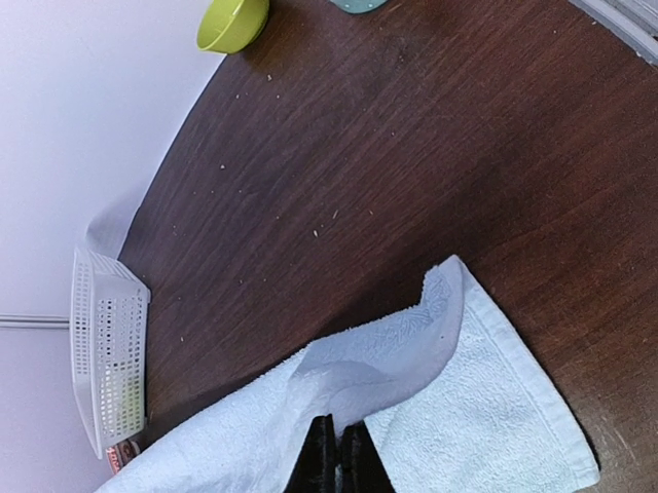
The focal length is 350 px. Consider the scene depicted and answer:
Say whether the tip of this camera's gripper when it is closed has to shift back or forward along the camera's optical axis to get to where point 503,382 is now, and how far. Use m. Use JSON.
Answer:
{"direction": "forward", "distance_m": 0.074}

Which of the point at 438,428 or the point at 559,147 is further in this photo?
the point at 438,428

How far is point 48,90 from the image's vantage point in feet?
1.120

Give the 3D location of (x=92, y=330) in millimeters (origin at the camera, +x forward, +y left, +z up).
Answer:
(395, 337, -120)

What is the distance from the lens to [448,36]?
204 millimetres

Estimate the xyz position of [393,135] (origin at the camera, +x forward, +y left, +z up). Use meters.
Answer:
(0.229, -0.041, 0.075)

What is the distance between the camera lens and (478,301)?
0.593ft

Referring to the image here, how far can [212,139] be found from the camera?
15.84 inches

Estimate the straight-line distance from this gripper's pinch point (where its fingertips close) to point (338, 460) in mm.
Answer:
23

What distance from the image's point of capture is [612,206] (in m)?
0.136

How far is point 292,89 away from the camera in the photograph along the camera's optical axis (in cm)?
30.8

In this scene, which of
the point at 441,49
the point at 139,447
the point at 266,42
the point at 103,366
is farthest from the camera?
the point at 139,447

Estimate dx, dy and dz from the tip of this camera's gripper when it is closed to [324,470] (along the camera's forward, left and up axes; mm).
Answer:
(-28, 4, 6)

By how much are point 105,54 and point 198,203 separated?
0.255 m

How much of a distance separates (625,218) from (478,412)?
0.434 ft

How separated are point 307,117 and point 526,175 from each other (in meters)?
0.190

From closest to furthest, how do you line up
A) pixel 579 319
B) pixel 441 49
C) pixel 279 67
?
1. pixel 579 319
2. pixel 441 49
3. pixel 279 67

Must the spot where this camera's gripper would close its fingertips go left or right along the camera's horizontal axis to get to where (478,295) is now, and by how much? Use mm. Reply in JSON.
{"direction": "right", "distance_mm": 79}

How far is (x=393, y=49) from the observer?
235 millimetres

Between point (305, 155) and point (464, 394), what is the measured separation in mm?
217

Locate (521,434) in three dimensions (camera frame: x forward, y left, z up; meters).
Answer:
(0.152, -0.103, -0.104)

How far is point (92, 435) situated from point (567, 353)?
705 mm

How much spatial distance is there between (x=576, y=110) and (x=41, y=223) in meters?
0.791

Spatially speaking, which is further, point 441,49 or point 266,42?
point 266,42

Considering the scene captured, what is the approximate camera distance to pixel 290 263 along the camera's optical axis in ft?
0.935

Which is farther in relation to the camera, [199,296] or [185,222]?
[185,222]

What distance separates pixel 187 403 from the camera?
0.397 metres
